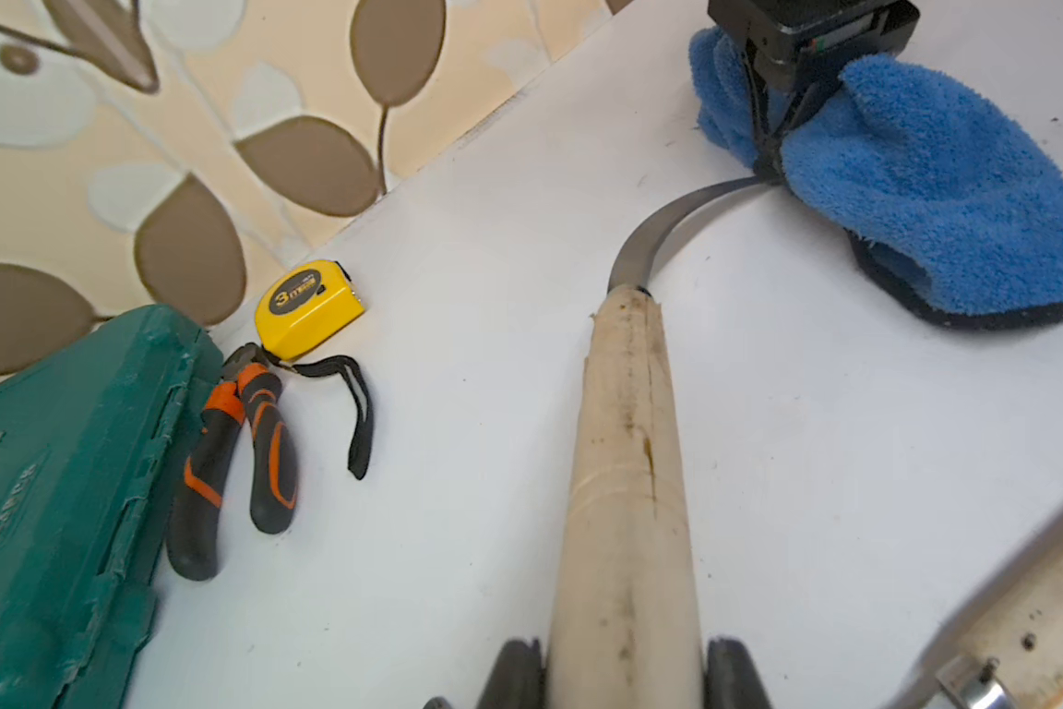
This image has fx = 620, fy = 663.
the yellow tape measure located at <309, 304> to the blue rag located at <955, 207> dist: 0.332 m
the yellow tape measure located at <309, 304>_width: 0.059 m
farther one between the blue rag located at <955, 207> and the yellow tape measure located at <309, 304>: the yellow tape measure
